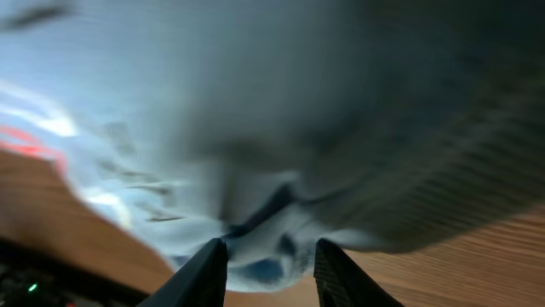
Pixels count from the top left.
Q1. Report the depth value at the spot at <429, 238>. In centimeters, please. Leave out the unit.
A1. 12.5

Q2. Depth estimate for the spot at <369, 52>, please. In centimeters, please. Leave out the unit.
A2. 8.4

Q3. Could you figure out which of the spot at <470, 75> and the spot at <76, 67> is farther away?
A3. spot at <76, 67>

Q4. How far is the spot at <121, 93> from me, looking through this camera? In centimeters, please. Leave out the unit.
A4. 12.8

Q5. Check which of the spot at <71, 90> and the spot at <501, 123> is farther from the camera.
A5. spot at <71, 90>

